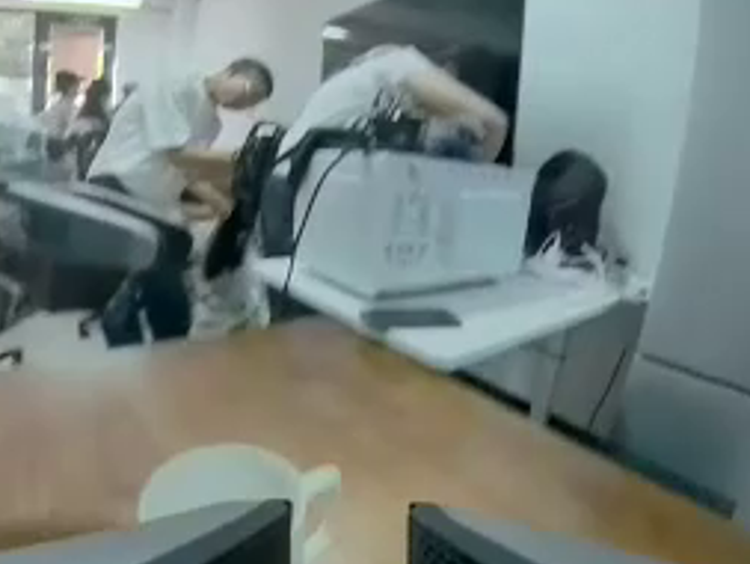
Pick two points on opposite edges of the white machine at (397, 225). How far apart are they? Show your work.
True size: about 50.7 cm
Edge pixels: (296, 218), (524, 234)
Size in pixels = sqrt((524 - 296)^2 + (234 - 218)^2) = 229 px
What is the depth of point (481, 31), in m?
1.366
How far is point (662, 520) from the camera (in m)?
0.334
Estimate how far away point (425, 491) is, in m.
0.378
